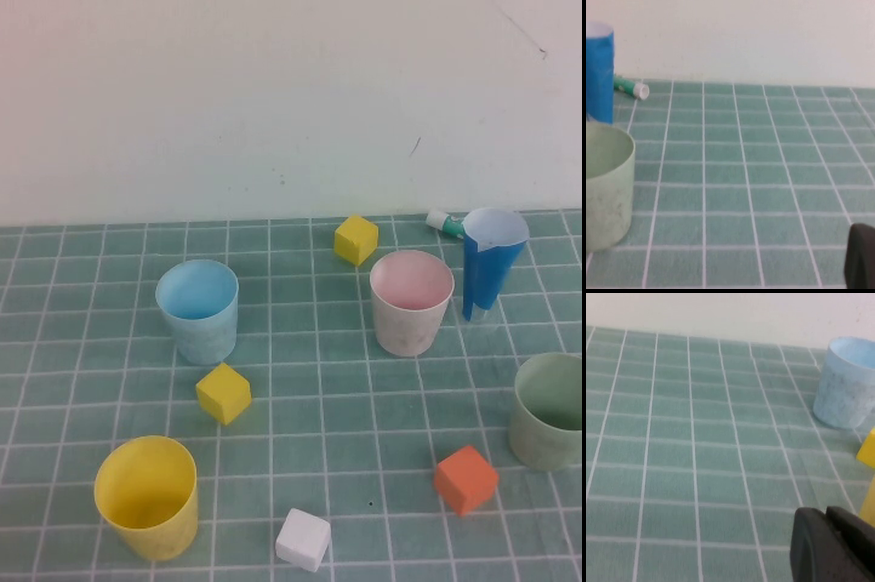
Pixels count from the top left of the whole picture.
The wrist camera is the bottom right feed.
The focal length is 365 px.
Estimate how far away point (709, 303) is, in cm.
54.6
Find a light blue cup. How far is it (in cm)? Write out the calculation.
Pixel: (850, 383)
Edges: (839, 427), (857, 338)
Size in the image = sqrt((857 - 839)**2 + (427 - 338)**2) = 91 px
Real size ~ 10.1 cm
Distance from the camera = focal length * real size / size in the image = 365 * 10.1 / 91 = 40.5 cm
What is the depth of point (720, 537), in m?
0.293
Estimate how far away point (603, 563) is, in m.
0.264
